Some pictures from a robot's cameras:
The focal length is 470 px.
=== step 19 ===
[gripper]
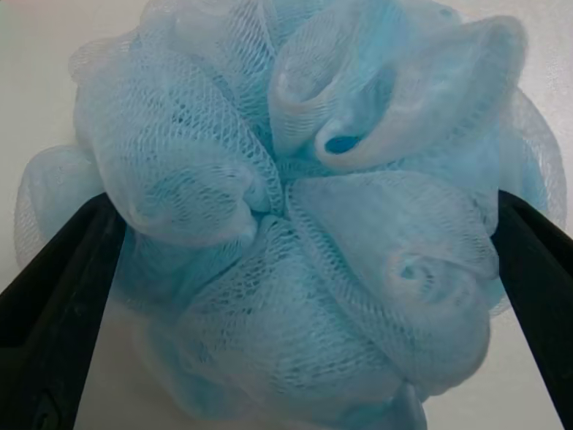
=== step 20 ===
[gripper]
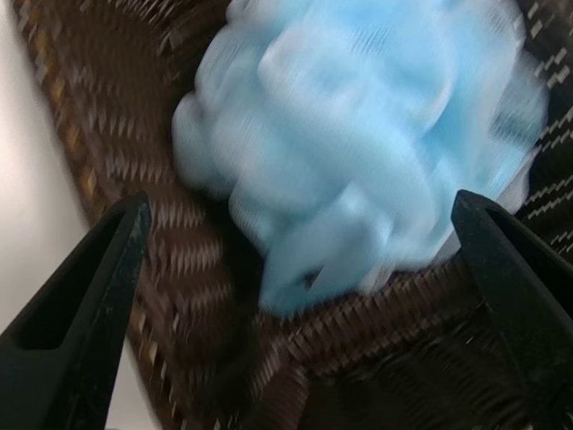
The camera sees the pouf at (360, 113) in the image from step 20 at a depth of 0.161 m.
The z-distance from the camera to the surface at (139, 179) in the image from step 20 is 0.196 m.
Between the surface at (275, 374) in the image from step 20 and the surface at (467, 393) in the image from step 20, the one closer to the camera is the surface at (467, 393) in the image from step 20.
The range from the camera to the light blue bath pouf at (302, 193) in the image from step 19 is 0.098 m.
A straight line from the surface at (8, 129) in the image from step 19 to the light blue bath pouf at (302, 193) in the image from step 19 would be 0.160 m long.
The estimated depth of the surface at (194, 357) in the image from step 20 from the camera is 0.177 m.
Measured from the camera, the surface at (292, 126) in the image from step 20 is 0.167 m away.
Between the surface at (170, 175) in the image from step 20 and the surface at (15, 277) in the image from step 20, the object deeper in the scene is the surface at (15, 277) in the image from step 20.
